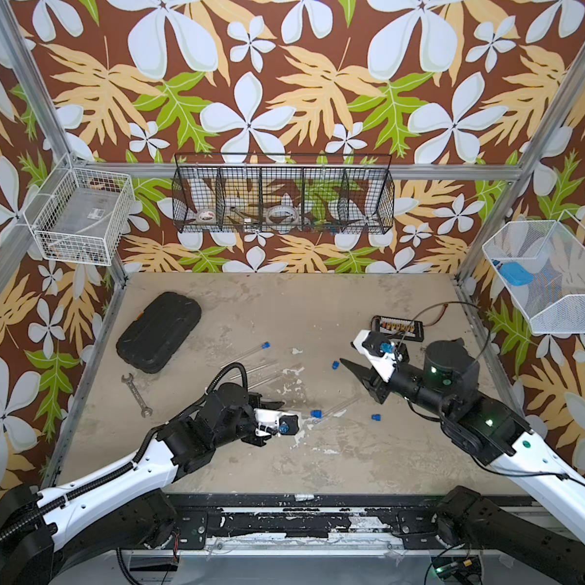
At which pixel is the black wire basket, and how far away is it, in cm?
(319, 194), 99.8 cm
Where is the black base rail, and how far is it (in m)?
(382, 522), 0.768 m
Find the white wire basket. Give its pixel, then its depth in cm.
(82, 216), 87.3 cm
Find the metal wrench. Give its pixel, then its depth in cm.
(146, 412), 92.0 cm
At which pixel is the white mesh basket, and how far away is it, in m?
(538, 263), 0.899 m
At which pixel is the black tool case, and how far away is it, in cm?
(159, 332), 100.5 cm
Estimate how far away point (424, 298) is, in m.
1.19
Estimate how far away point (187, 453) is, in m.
0.57
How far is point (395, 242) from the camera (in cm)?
116.9
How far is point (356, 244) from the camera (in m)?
1.17
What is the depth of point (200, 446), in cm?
59.0
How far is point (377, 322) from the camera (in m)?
1.09
